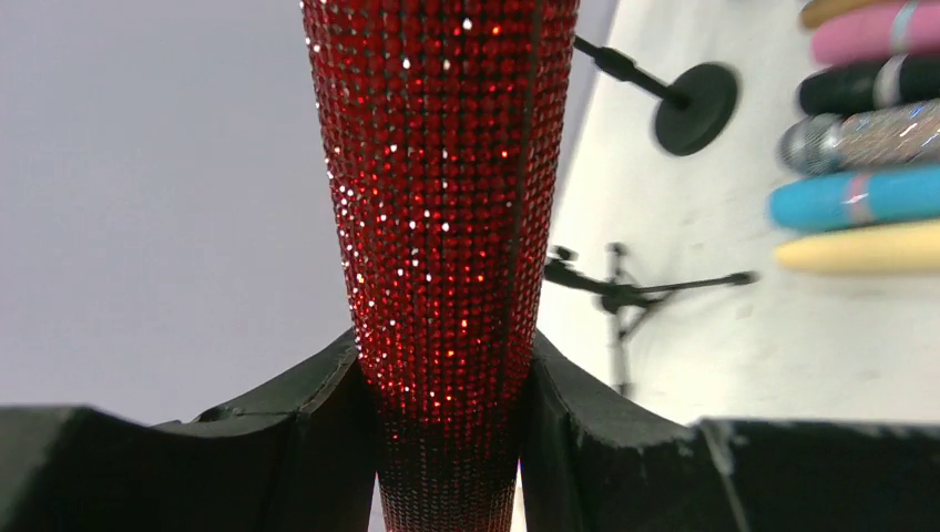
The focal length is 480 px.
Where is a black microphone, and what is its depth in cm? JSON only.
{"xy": [859, 88], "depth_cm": 36.9}
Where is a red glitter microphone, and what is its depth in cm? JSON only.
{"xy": [441, 72], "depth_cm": 5.4}
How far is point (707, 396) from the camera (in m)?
0.454
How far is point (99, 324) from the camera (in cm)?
53.2
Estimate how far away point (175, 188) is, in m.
0.549
